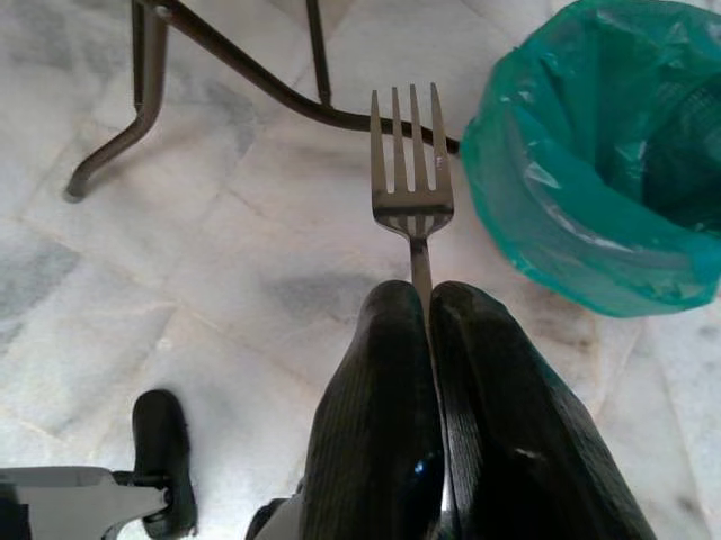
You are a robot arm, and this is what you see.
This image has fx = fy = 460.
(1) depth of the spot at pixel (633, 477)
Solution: 61.2 cm.
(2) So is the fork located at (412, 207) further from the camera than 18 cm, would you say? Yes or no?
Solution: No.
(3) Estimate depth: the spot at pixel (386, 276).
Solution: 67.0 cm.
